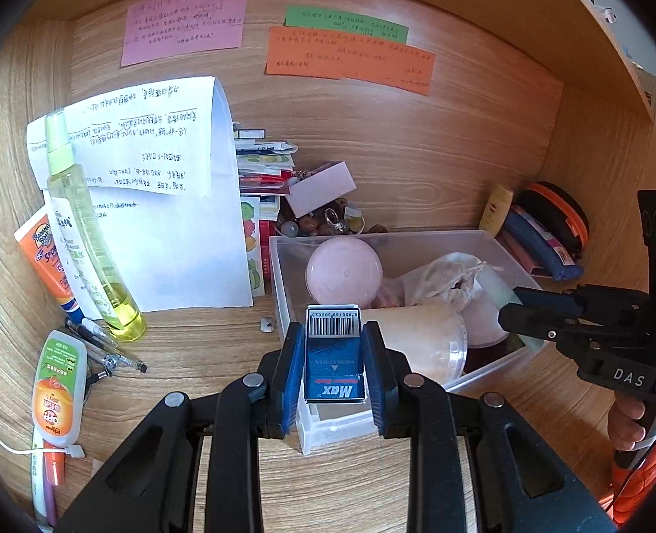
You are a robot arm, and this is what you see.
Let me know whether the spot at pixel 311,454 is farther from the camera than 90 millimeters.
yes
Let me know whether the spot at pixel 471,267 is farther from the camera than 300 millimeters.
no
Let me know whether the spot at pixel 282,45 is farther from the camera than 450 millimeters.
no
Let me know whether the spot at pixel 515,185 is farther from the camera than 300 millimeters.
yes
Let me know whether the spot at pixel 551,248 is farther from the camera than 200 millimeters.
yes
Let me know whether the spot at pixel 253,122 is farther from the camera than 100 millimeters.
yes
